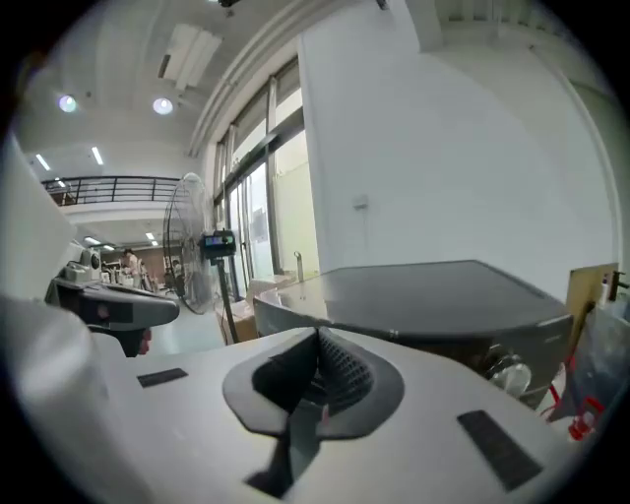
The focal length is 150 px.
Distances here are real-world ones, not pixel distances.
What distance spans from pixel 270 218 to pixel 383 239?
163.5 centimetres

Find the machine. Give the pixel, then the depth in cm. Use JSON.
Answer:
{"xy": [444, 294], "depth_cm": 21.0}

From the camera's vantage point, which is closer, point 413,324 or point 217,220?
point 413,324

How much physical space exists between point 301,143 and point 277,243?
1.39m

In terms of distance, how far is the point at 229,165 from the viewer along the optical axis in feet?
9.70

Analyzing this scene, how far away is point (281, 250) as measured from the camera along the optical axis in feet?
6.62

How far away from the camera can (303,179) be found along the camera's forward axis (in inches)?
65.55

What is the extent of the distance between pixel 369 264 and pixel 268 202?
1.69m

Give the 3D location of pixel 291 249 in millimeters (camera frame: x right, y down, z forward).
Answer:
(-366, -49, 1881)

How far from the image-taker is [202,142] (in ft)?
11.07

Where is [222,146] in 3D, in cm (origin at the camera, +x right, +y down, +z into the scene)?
(-287.3, -316.6, 334.6)

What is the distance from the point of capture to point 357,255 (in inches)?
38.84

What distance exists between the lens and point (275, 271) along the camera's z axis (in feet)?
6.60

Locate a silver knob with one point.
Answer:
(507, 372)

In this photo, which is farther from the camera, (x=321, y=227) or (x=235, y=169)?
(x=235, y=169)

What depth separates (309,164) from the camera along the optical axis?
3.771ft

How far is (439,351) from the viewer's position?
0.387ft

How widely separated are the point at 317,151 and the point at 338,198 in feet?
1.60

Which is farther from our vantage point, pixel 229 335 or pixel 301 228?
pixel 301 228
